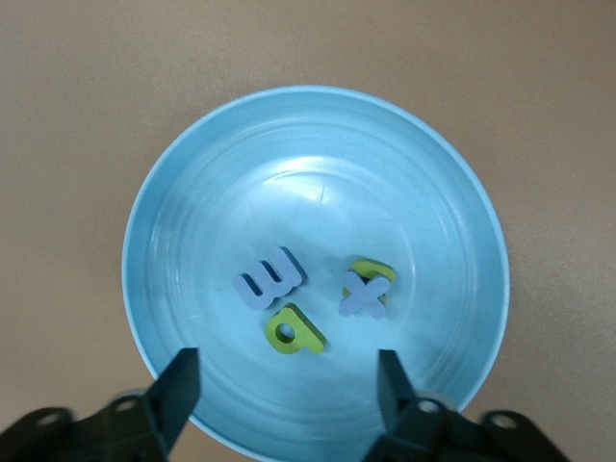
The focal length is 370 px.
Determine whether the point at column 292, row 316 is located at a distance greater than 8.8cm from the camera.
yep
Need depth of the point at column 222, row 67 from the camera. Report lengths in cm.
~20.9cm
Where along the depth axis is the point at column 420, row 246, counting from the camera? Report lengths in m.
~0.195m
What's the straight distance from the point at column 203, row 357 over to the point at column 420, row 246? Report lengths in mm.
~140mm
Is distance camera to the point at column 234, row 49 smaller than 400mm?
yep
